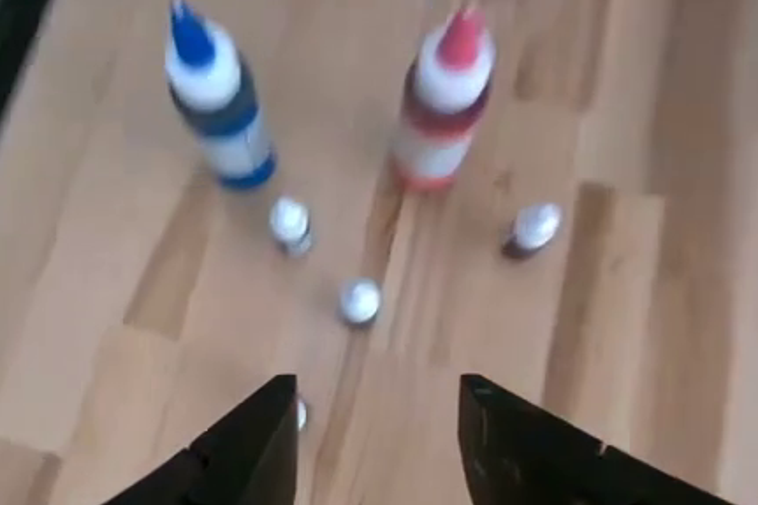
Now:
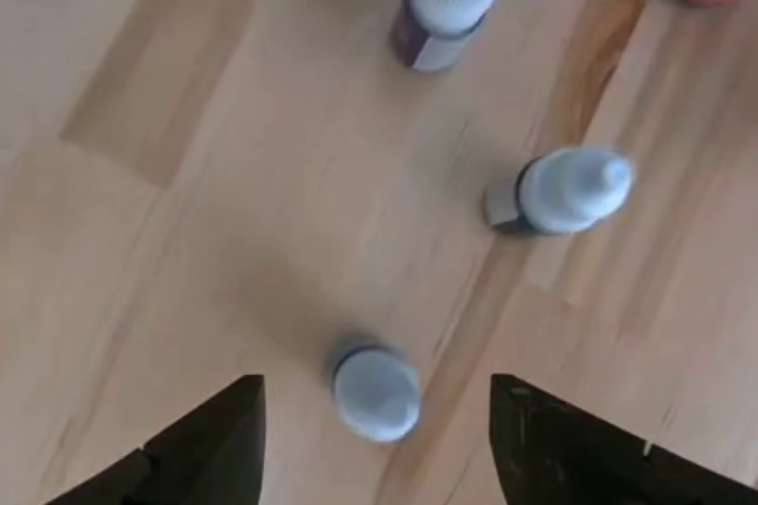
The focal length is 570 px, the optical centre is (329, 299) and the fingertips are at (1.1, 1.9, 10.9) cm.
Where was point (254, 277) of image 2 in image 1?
[226, 376]
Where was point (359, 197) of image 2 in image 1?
[274, 325]
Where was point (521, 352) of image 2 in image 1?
[378, 389]
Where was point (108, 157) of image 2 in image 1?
[148, 329]
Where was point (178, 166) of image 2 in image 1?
[181, 328]
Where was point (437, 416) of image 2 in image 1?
[337, 434]
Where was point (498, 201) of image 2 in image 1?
[344, 311]
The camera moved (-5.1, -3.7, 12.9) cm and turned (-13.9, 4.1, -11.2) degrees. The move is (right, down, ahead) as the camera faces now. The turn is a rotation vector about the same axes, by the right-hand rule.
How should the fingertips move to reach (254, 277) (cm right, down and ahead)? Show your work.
Match in image 1: (226, 376)
Lens distortion: small
With the camera's turn undone = (226, 376) rotated by (13.9, -4.1, 11.2) degrees = (184, 212)
Shift in x = 184 − 254 = -70 px
Pixels from centre = 184 − 329 = -145 px
Depth = (focal length × move right − pixels from centre × move ahead) / shift = (570 × (-5.1) − (-145) × 12.9) / (-70) = (-2907 − (-1870.5)) / (-70) = -1036.5 / (-70) = 14.8 cm
Right of the camera = (x − centre x) × depth / focal length = (254 − 329) × 14.8 / 570 = -1.9 cm
Down from the camera = (y − centre y) × depth / focal length = (277 − 299) × 14.8 / 570 = -0.6 cm
Offset = (right, down, depth) − fingertips = (-1.9, -0.6, 14.8) − (1.1, 1.9, 10.9) = (-3.0, -2.5, 3.9) cm
Between the fingers? no
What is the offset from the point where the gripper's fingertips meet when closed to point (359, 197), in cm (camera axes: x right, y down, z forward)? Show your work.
Match in image 1: (274, 325)
Lens distortion: small
With the camera's turn undone = (274, 325) rotated by (13.9, -4.1, 11.2) degrees = (241, 170)
Shift in x = 241 − 359 = -118 px
Pixels from centre = 241 − 329 = -88 px
Depth = (focal length × move right − pixels from centre × move ahead) / shift = (570 × (-5.1) − (-88) × 12.9) / (-118) = (-2907 − (-1135.2)) / (-118) = -1771.8 / (-118) = 15.0 cm
Right of the camera = (x − centre x) × depth / focal length = (359 − 329) × 15.0 / 570 = 0.8 cm
Down from the camera = (y − centre y) × depth / focal length = (197 − 299) × 15.0 / 570 = -2.7 cm
Offset = (right, down, depth) − fingertips = (0.8, -2.7, 15.0) − (1.1, 1.9, 10.9) = (-0.3, -4.6, 4.1) cm
Between the fingers? no
